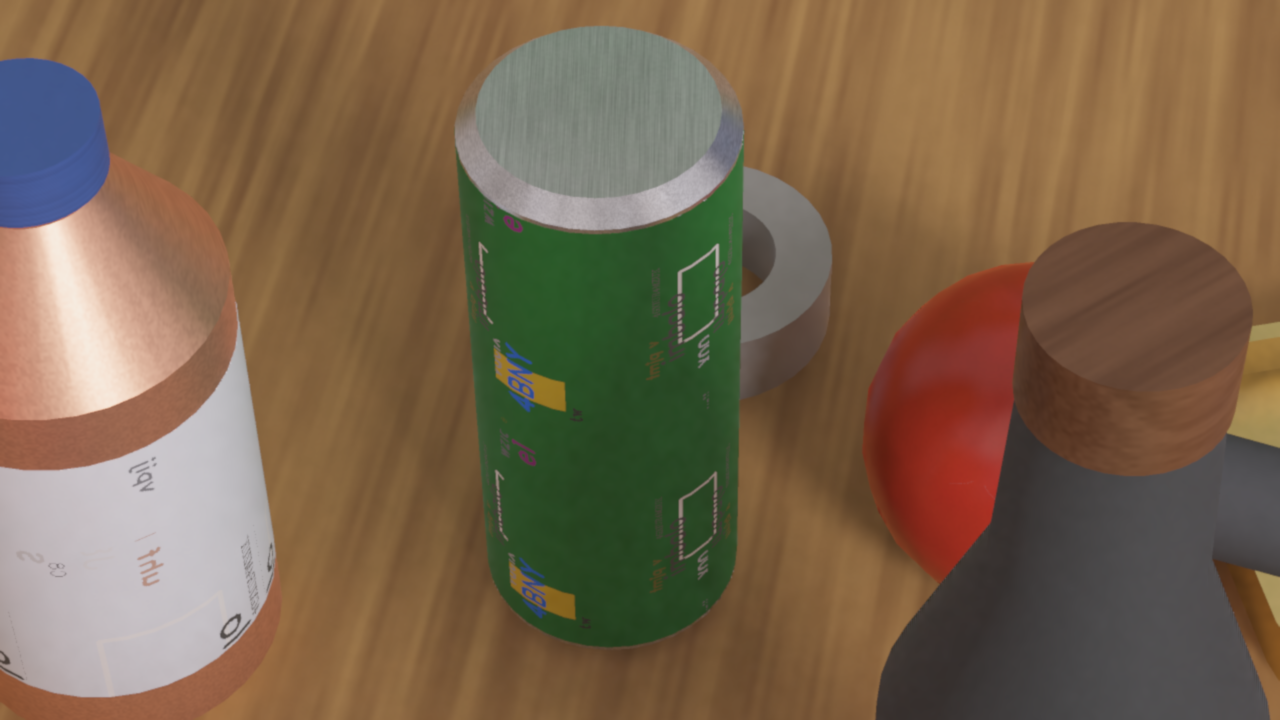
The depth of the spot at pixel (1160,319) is 41.3 cm.
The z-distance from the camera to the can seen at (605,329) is 58.5 cm.
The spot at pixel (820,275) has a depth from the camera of 70.8 cm.
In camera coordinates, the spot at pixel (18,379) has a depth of 57.3 cm.
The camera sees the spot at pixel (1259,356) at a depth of 70.5 cm.
